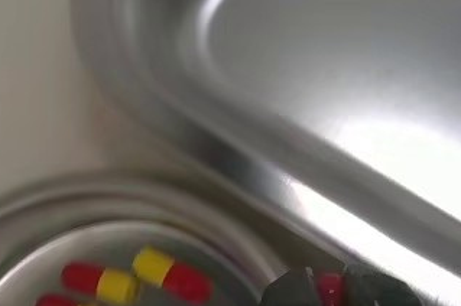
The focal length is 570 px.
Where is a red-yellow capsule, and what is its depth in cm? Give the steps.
Position in the image: (116, 287)
Edges: (62, 271), (137, 293)
Size in the image = sqrt((137 - 62)^2 + (293 - 271)^2) = 78 px
True size: about 2.0 cm
Depth = focal length * true size / size in the image = 570 * 2.0 / 78 = 14.6 cm
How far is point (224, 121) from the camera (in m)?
0.144
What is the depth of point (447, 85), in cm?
15.8
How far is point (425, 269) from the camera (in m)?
0.121
